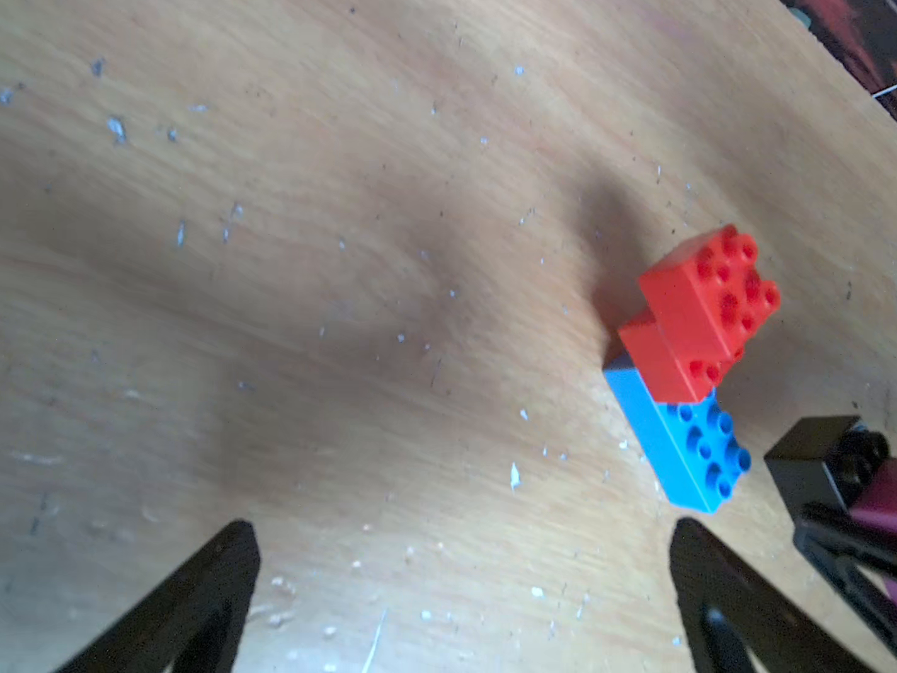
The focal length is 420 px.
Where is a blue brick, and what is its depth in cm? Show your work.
Location: (685, 435)
Edges: (642, 446), (718, 407)
Span in pixels = √((718 − 642)² + (446 − 407)²) = 85 px
Actual span ≈ 3.5 cm
Distance = focal length × actual span / span in pixels = 420 × 3.5 / 85 = 17.3 cm
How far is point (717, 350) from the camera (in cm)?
13.6
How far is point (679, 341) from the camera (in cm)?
14.5
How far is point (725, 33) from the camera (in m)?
0.274
